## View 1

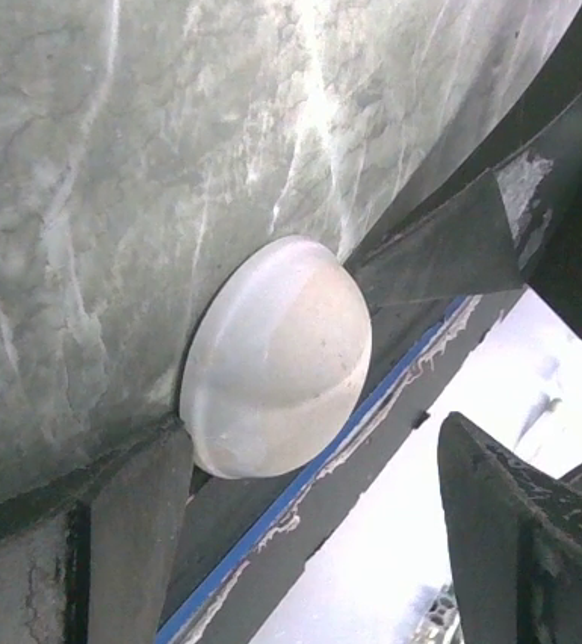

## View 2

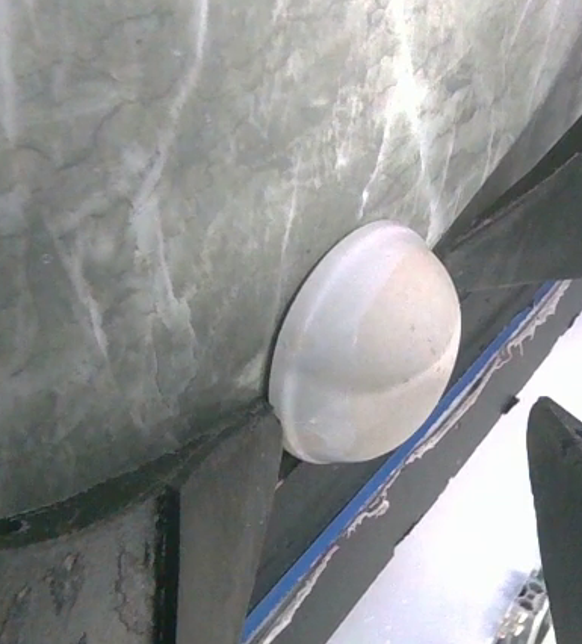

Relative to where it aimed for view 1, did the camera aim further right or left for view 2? left
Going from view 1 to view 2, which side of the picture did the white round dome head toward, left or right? right
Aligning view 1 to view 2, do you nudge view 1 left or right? right
